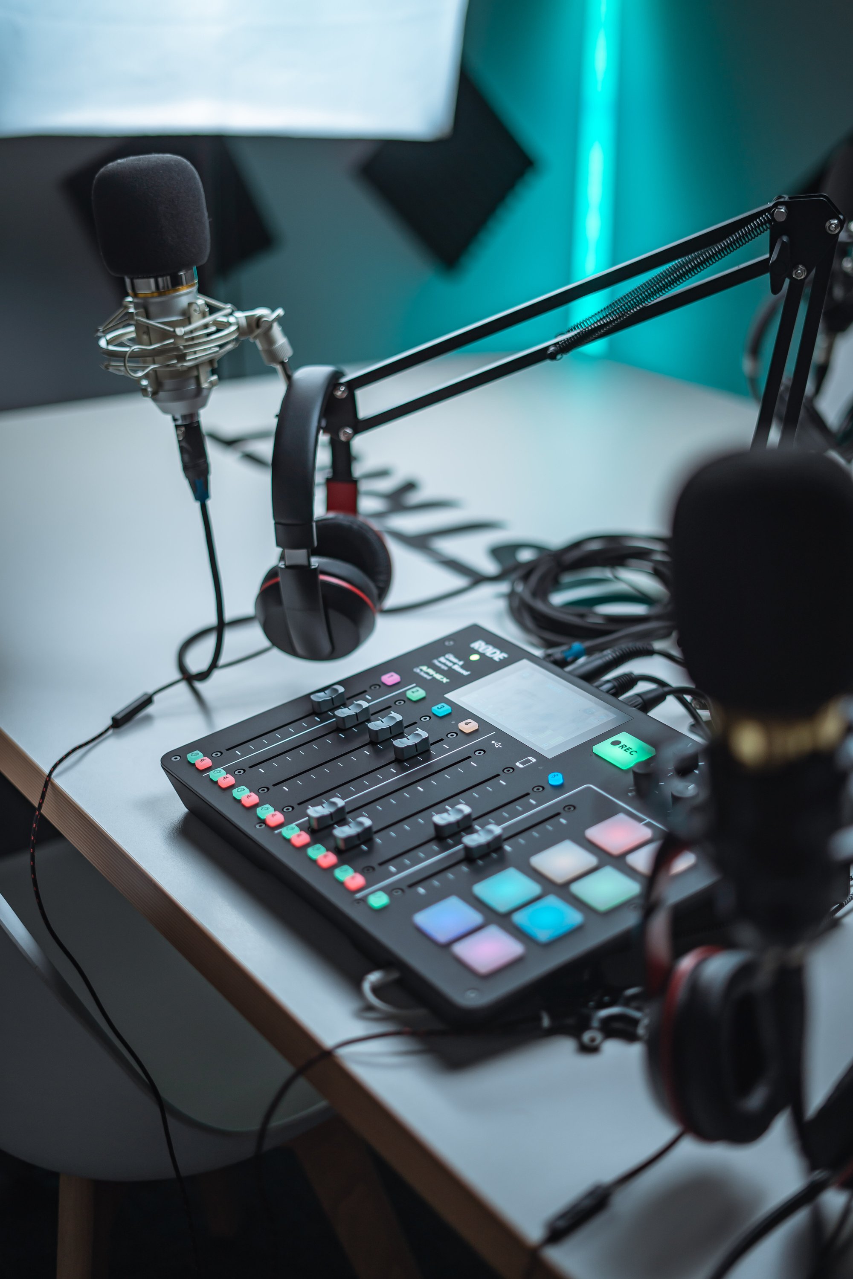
Width of the headphone headband at [300, 455] please. 29 mm.
Looking at the picture, what's the actual width of the black foam windscreen at [150, 216]? 76 mm.
What is the longest measurement of the black headphones at [707, 1030]? 146 mm.
how long is the condenser microphone at [169, 296] actually, not in the image 241 mm.
